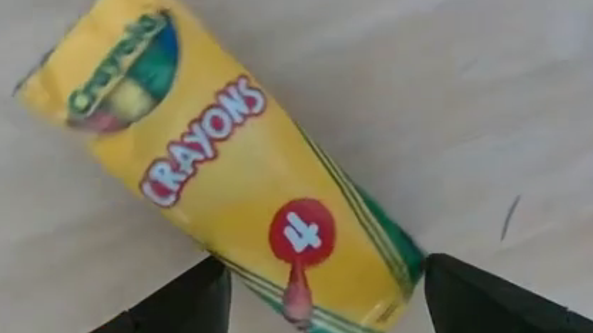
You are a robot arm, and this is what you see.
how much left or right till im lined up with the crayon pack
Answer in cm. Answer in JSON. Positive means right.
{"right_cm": -2.2}

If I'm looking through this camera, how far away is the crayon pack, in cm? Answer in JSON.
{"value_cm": 9.3}

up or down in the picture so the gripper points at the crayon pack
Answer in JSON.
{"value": "up"}

